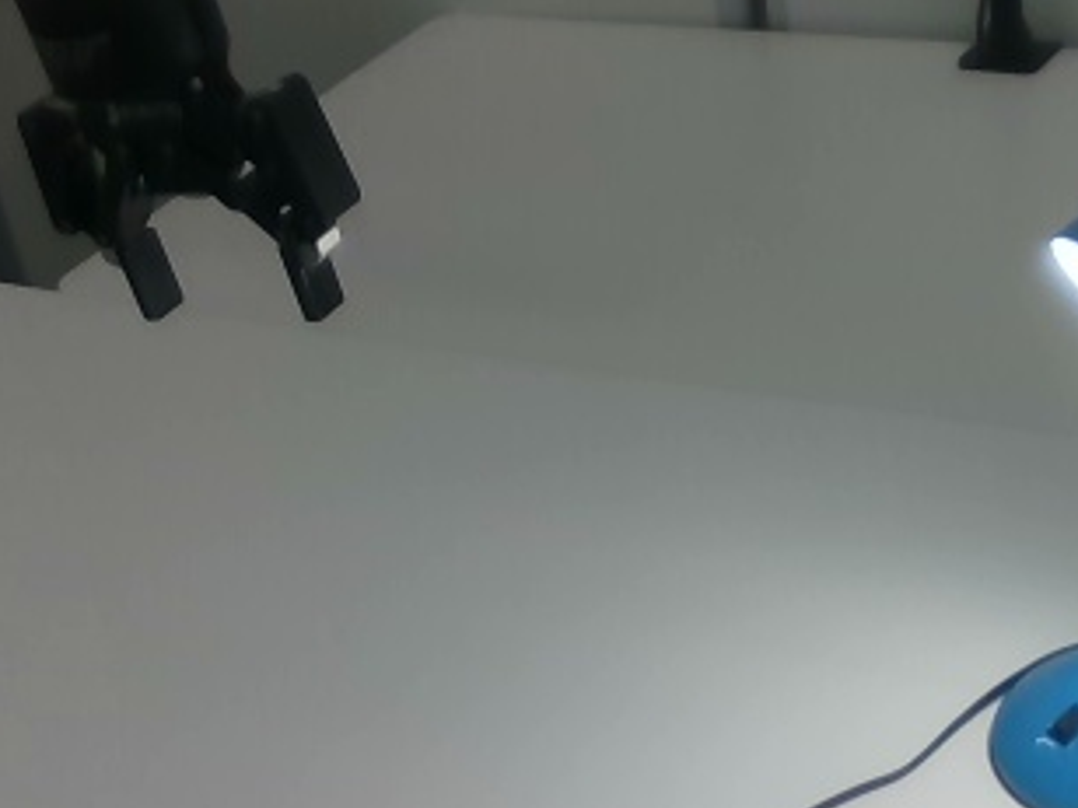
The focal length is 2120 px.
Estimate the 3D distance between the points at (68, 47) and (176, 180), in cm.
7.6
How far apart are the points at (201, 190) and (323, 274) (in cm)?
6.1
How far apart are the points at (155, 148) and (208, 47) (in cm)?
4.9
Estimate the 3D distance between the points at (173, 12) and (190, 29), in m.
0.011
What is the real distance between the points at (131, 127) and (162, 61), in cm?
5.2
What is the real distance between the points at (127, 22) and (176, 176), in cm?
7.8
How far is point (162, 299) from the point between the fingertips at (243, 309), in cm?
4.3
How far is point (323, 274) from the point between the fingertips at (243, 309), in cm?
5.9
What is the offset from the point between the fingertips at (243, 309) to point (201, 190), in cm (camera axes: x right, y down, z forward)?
-0.7, -4.6, -4.7
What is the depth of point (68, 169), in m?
0.920
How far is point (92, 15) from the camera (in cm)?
82.7
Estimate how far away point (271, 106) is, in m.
0.845
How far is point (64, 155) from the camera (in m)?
0.917
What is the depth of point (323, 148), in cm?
86.8
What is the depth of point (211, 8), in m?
0.859
